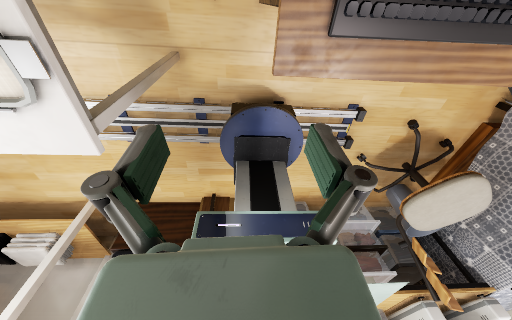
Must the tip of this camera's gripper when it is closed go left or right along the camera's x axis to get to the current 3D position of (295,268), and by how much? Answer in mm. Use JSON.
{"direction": "right", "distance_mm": 23}

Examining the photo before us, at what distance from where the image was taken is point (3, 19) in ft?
0.833

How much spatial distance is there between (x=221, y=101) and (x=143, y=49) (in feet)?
1.402

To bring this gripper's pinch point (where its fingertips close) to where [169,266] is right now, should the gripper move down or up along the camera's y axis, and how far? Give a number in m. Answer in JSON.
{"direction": "down", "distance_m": 0.043}

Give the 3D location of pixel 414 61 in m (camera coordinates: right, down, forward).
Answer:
(0.253, -0.157, 0.311)

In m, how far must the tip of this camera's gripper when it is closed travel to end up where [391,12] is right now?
0.287

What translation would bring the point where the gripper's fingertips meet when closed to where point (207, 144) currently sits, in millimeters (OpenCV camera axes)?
(-306, -87, 1145)

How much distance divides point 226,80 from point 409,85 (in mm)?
1019

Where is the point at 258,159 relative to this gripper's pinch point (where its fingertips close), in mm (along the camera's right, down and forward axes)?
(26, 12, 915)

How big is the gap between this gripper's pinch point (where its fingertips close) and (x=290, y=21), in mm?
230

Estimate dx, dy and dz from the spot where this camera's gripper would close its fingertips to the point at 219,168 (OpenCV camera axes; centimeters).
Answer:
(-25.3, 7.7, 128.3)

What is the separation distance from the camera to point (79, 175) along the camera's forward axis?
139.7 cm

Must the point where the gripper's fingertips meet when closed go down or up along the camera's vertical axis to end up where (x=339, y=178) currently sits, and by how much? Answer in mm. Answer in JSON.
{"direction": "down", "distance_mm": 25}

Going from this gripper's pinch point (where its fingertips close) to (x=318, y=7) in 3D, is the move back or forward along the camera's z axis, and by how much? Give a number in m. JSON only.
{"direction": "forward", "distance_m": 0.126}

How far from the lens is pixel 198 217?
0.495m

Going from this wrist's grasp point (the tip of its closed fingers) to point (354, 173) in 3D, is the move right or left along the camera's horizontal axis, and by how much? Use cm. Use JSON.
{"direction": "right", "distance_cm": 6.1}

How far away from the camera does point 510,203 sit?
109.7cm

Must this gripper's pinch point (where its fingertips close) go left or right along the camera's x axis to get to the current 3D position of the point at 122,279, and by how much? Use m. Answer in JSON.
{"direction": "left", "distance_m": 0.021}

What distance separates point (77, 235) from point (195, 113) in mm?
1366

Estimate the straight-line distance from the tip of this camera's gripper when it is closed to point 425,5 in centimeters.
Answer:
31.8
